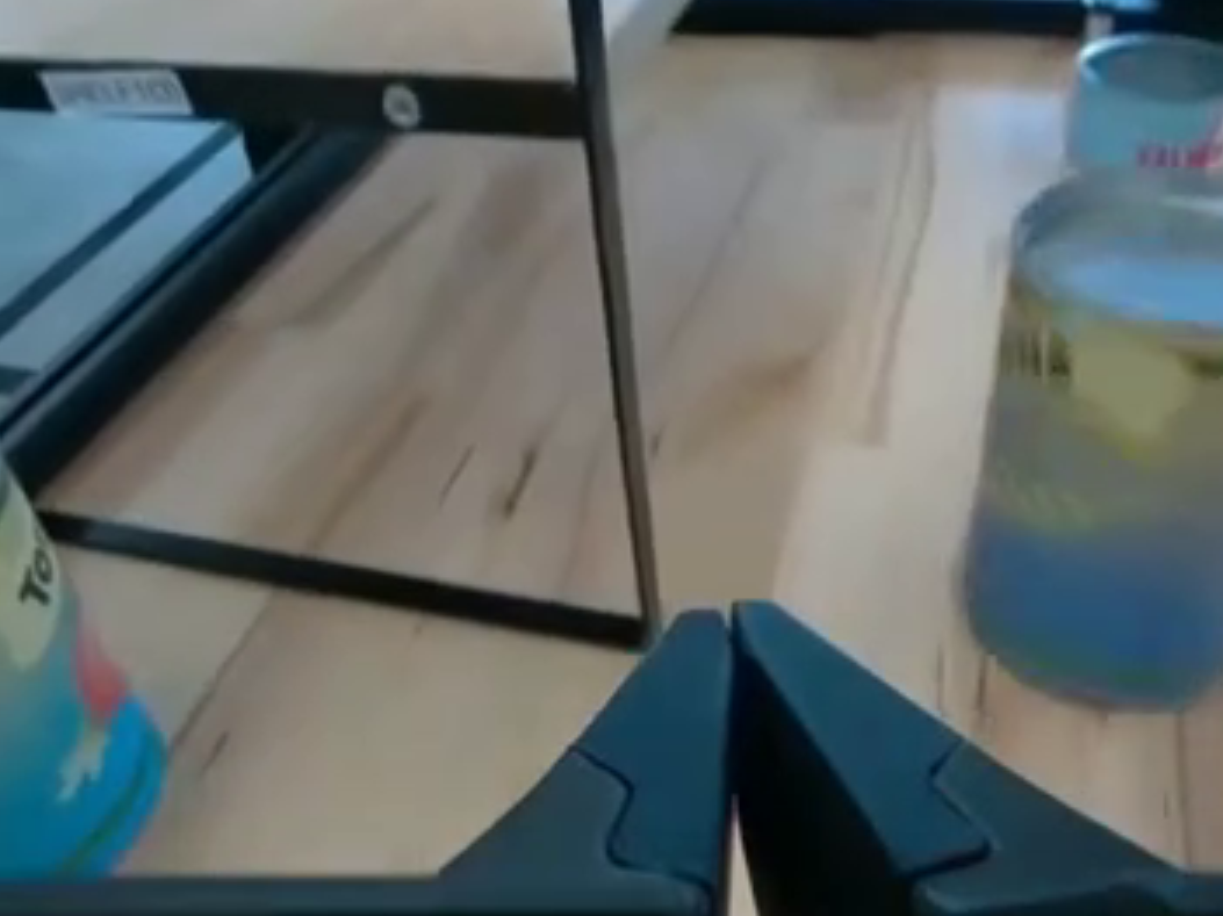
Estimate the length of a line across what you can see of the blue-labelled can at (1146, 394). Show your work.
Real span ≈ 11.7 cm
Opposite edges: (1048, 689), (1220, 174)
Span in the image = √((1220 - 1048)² + (689 - 174)²) = 543 px
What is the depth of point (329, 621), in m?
0.298
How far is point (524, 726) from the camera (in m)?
0.268
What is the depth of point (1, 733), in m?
0.211
